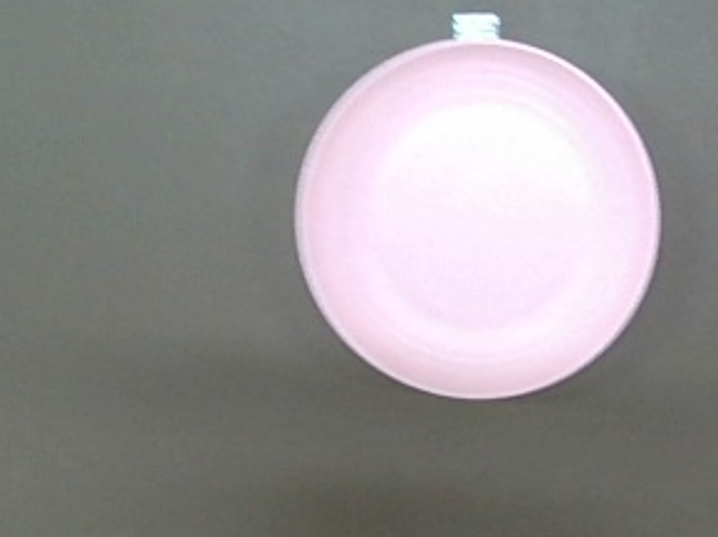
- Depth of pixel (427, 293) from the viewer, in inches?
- 22 in
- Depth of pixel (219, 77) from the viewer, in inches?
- 22 in
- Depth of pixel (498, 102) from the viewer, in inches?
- 21 in
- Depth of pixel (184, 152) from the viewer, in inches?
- 22 in
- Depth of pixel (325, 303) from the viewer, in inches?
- 22 in
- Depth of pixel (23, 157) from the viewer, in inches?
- 23 in
